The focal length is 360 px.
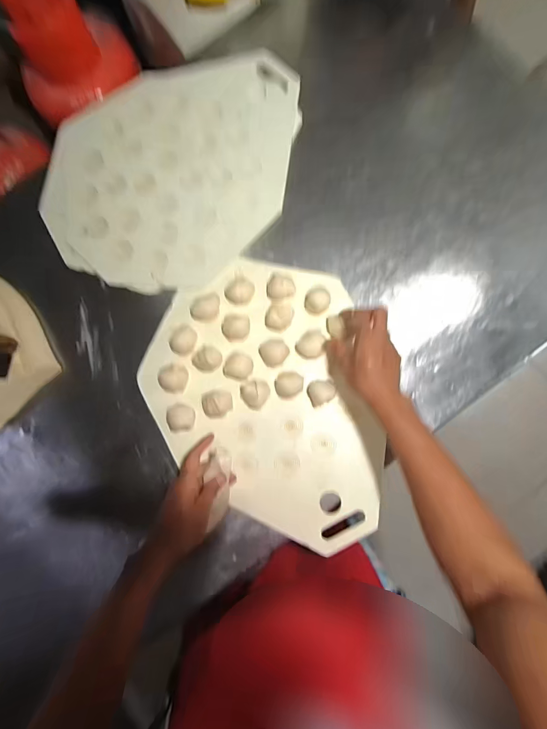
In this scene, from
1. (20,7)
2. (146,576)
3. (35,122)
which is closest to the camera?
(146,576)

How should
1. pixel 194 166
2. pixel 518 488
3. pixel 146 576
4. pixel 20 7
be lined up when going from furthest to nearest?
pixel 518 488
pixel 20 7
pixel 194 166
pixel 146 576

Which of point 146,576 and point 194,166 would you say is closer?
point 146,576

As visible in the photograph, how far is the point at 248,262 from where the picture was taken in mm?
659

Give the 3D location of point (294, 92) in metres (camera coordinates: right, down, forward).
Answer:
(0.040, -0.517, 0.685)

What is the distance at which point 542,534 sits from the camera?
4.315 feet

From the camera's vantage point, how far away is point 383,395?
48.6 cm

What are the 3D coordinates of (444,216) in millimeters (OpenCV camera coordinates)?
(304, -264, 641)

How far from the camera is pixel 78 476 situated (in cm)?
65.6

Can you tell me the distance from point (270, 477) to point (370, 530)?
0.183 metres

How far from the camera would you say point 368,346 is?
51.7 centimetres

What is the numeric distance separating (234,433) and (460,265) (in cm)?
49.5

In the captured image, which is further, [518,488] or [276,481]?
[518,488]

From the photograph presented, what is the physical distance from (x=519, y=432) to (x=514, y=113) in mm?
1127

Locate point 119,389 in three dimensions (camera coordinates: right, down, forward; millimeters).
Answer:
(-286, 46, 666)

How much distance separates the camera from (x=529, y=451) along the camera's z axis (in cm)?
135.7

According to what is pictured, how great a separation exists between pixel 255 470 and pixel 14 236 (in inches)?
31.65

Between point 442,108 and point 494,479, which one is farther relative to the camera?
point 494,479

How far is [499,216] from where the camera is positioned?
24.84 inches

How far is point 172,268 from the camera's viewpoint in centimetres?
66.0

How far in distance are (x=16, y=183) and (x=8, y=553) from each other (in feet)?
2.649

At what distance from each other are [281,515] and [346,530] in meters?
0.110

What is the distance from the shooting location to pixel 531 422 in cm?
135.9
